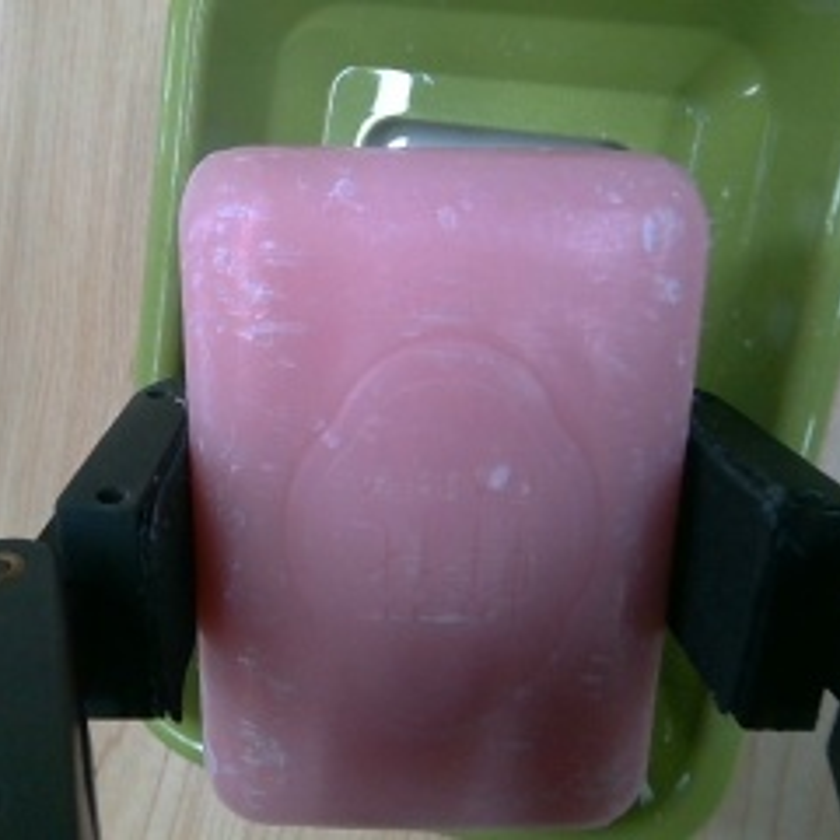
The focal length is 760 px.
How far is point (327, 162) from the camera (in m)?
0.076
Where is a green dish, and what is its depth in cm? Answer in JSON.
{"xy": [754, 89], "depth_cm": 10.1}
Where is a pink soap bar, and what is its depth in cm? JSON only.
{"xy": [442, 299], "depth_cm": 7.6}
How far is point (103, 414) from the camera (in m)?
0.155
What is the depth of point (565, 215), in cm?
7.4
